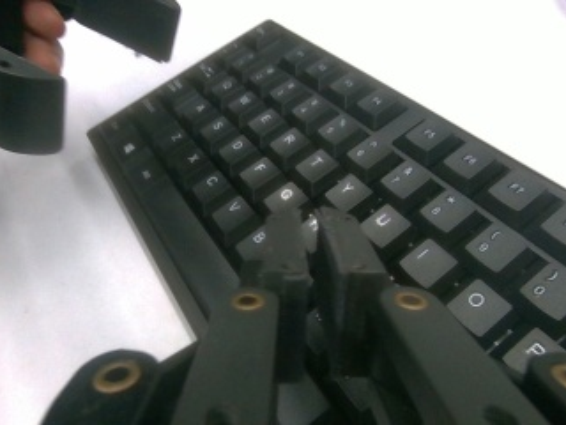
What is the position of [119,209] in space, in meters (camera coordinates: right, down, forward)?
(-0.082, -0.001, 0.189)

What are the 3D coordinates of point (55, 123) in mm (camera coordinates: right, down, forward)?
(-57, -22, 95)

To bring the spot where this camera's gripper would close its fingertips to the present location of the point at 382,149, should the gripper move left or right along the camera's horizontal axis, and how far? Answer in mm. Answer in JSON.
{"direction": "right", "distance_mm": 33}

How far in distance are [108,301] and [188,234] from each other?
4.8cm

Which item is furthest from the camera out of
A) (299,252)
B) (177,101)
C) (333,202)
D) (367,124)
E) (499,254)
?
(177,101)

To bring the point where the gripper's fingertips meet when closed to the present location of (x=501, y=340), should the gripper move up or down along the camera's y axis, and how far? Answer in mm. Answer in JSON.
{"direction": "down", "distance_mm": 28}

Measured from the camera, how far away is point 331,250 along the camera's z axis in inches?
3.29

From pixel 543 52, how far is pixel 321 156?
0.139 m

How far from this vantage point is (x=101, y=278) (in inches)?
6.60

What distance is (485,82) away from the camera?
19.4 cm

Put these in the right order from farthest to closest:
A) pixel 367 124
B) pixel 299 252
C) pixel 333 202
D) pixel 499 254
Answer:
1. pixel 367 124
2. pixel 333 202
3. pixel 499 254
4. pixel 299 252

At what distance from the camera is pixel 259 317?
0.063 m

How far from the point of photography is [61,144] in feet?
0.329

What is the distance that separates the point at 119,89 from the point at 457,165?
214 millimetres

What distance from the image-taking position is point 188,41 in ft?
0.892

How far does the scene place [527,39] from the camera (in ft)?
0.677

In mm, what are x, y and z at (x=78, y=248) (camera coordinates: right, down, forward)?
(-97, 17, 180)

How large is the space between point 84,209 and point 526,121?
0.709 ft

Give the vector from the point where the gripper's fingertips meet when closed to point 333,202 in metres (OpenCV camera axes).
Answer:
(0.012, -0.010, 0.029)

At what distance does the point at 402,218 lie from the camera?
5.20 inches

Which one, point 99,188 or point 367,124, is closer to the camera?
point 367,124

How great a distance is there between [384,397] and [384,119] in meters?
0.123

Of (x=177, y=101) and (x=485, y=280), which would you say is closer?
(x=485, y=280)

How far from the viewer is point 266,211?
0.488 ft

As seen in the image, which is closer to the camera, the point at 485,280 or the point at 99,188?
the point at 485,280

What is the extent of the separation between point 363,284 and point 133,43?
0.140 m

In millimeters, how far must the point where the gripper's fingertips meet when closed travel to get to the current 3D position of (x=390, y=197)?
45
